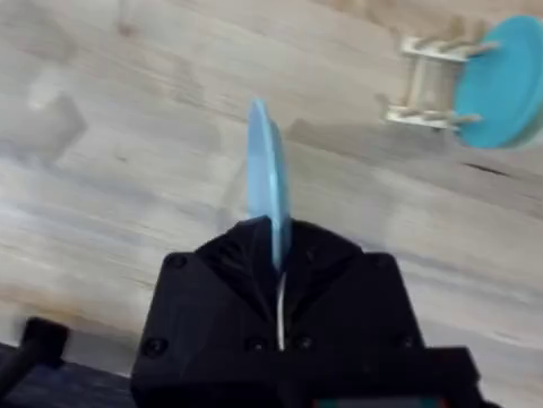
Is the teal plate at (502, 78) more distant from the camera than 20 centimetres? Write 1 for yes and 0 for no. 1
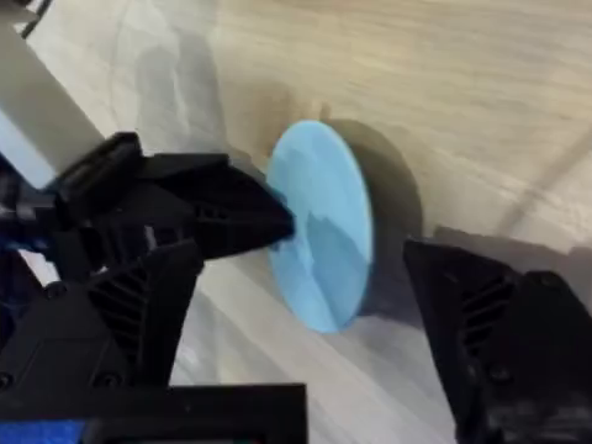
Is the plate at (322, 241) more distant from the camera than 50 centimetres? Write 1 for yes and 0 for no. 0
